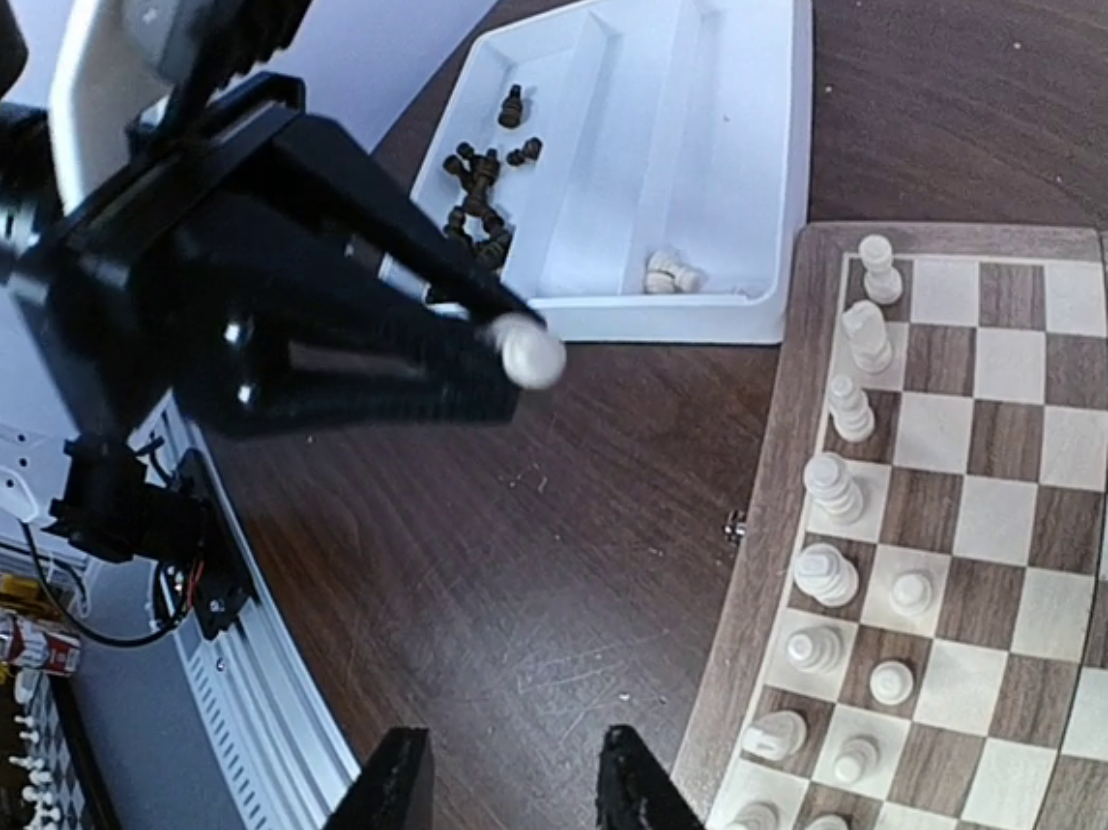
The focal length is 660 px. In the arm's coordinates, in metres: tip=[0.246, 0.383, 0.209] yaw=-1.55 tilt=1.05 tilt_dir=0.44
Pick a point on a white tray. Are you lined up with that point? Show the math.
White tray: pixel (668, 88)
Spot straight below the gripper: (762, 728)
Error right in the image ≈ 0.016 m (measured parallel to the ground, though from here the point appears left of the landing spot)
Error up in the image ≈ 0.356 m
Image right, in the arm's axes = (cos(yaw), sin(yaw)) = (cos(-1.55), sin(-1.55)) = (0.021, -1.000)
Image up, in the arm's axes = (-sin(yaw), cos(yaw)) = (1.000, 0.021)
Move = error right × image right + error up × image up = 0.016 × (0.021, -1.000) + 0.356 × (1.000, 0.021) = (0.356, -0.009) m
Goal = tip + move = (0.246, 0.383) + (0.356, -0.009) = (0.602, 0.374) m
Distance to move = √(0.356² + (-0.009)²) = 0.356 m
Lined up (within 0.02 m)? 0.356 ≥ 0.02, so no
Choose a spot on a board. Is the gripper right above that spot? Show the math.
Board: pixel (981, 469)
Spot straight below the gripper: (762, 728)
Error right in the image ≈ 0.098 m
Error up in the image ≈ 0.077 m
Image right, in the arm's axes = (cos(yaw), sin(yaw)) = (cos(-1.55), sin(-1.55)) = (0.021, -1.000)
Image up, in the arm's axes = (-sin(yaw), cos(yaw)) = (1.000, 0.021)
Move = error right × image right + error up × image up = 0.098 × (0.021, -1.000) + 0.077 × (1.000, 0.021) = (0.079, -0.096) m
Goal = tip + move = (0.246, 0.383) + (0.079, -0.096) = (0.325, 0.287) m
Distance to move = √(0.079² + (-0.096)²) = 0.124 m
Lined up (within 0.02 m)? 0.124 ≥ 0.02, so no
